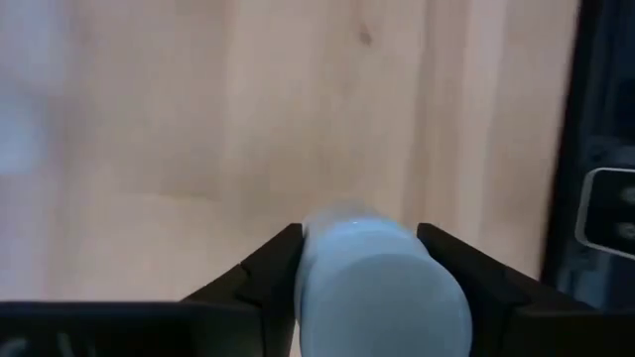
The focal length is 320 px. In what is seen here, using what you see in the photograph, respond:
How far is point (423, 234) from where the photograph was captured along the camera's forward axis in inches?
3.72

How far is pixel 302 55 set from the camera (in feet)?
0.489

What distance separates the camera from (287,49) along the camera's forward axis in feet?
0.484

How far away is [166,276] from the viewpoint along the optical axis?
0.145 m

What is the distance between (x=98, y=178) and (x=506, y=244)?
8.26 inches

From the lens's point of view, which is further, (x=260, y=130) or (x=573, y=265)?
(x=573, y=265)

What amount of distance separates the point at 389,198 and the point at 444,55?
7.9 cm

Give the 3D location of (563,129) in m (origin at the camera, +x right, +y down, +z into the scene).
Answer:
(0.140, -0.030, 0.184)

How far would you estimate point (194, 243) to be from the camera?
0.146 m

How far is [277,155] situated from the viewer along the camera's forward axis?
5.92 inches

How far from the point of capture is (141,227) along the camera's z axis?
14.1cm

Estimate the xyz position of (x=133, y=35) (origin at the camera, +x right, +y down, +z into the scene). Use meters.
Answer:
(-0.079, -0.062, 0.134)

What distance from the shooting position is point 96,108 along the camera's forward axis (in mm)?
133

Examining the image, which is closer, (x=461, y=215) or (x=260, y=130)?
(x=260, y=130)

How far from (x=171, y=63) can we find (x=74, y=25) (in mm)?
39

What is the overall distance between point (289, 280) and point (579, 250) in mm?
181

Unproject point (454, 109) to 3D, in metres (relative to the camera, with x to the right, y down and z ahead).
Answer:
(0.071, -0.038, 0.168)

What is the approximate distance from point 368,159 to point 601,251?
13.3cm

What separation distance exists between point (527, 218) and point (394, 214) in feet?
0.275

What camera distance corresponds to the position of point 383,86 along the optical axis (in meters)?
0.159
